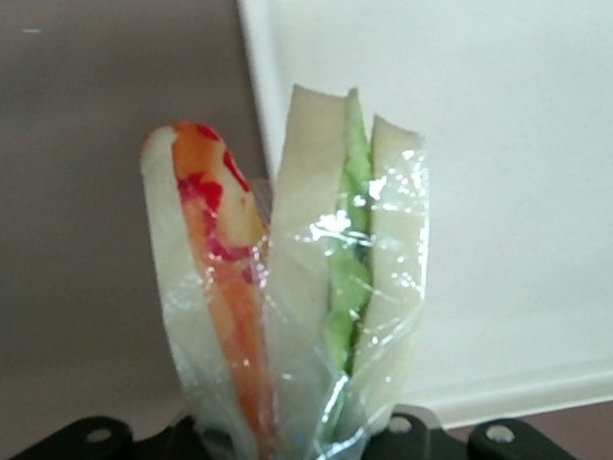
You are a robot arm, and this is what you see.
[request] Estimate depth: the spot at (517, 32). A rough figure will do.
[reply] about 0.24 meters
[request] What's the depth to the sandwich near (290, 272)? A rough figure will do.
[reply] about 0.12 meters
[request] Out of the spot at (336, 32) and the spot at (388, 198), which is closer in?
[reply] the spot at (388, 198)
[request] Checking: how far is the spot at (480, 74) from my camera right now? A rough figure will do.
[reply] about 0.25 meters
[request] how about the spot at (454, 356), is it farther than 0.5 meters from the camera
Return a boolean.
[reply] false
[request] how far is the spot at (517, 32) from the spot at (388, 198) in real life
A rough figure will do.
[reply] about 0.16 meters
